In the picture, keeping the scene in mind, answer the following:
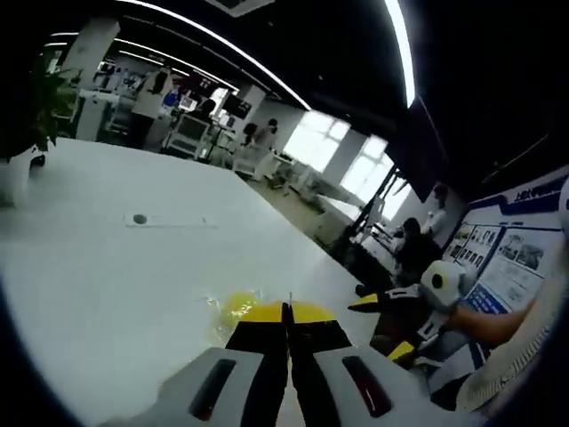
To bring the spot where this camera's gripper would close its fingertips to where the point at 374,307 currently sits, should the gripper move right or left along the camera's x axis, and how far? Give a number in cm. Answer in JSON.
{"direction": "right", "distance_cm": 13.6}

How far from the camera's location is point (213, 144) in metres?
3.258

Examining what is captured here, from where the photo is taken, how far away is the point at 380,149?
4376 millimetres

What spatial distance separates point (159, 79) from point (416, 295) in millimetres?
2964

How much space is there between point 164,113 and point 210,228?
9.186ft

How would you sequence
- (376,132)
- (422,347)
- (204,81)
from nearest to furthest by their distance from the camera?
1. (422,347)
2. (204,81)
3. (376,132)

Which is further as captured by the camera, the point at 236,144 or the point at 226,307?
the point at 236,144

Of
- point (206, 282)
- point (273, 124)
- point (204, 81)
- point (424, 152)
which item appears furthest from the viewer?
point (273, 124)

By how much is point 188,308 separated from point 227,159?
9.957 feet

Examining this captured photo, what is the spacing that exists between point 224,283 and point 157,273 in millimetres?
153

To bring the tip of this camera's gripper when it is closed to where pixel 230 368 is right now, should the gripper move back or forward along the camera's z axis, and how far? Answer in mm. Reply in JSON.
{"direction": "back", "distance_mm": 79}

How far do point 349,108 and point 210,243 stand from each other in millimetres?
4660

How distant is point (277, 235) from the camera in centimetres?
75.6

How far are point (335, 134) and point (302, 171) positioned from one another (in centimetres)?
146.9

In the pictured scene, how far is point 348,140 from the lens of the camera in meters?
4.816

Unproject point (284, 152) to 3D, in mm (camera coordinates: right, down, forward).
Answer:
(-91, -1935, 5721)

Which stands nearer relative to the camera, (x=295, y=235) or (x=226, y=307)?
(x=226, y=307)

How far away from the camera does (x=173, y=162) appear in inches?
32.62

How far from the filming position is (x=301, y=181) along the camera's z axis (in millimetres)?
5084

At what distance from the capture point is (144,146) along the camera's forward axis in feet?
7.028

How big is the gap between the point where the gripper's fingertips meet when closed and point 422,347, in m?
0.215

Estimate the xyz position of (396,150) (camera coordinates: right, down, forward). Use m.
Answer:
(0.479, -0.278, 0.695)

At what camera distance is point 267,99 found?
6156 millimetres

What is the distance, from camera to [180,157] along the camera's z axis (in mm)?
2333

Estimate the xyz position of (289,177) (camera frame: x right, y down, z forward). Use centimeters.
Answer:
(4.2, -99.2, 504.5)

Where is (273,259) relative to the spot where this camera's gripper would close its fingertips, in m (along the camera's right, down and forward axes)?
(-0.043, 0.093, 0.462)

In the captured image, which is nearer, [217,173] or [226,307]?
[226,307]
